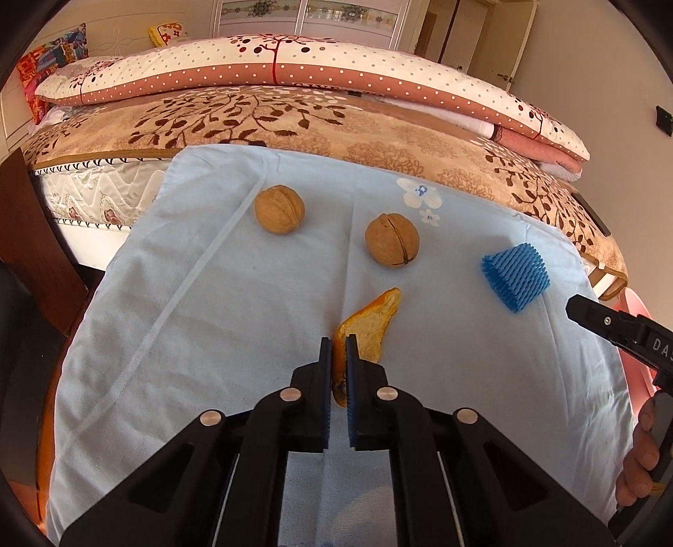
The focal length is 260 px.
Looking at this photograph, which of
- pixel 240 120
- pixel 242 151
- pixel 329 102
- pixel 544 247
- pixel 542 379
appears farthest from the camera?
pixel 329 102

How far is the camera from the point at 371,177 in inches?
8.95

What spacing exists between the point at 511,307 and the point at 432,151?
25.5 centimetres

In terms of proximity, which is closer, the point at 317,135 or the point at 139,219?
the point at 139,219

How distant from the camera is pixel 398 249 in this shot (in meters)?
0.16

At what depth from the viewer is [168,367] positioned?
104 mm

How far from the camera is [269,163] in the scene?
0.706ft

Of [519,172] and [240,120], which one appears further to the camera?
[519,172]

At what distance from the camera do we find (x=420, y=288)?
16.9 centimetres

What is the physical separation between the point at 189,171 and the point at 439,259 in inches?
8.99

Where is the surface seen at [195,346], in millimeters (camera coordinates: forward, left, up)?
(115, 73, -35)

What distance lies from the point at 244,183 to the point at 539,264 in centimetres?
28.5

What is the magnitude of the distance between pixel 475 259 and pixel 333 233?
0.12 metres

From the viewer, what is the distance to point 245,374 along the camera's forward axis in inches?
4.47

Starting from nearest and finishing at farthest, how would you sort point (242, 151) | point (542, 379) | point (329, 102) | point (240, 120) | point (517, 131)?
point (542, 379), point (242, 151), point (240, 120), point (329, 102), point (517, 131)

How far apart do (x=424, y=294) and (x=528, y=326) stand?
105 millimetres

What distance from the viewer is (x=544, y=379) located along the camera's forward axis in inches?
5.50

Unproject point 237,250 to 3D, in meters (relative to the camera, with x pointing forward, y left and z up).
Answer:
(0.158, 0.064, 0.017)

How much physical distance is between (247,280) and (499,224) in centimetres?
25.4

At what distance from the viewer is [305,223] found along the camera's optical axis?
18.7 centimetres

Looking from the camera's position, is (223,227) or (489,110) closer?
(223,227)

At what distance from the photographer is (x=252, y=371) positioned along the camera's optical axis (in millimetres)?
115

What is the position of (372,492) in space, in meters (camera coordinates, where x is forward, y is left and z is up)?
(0.087, -0.016, -0.098)
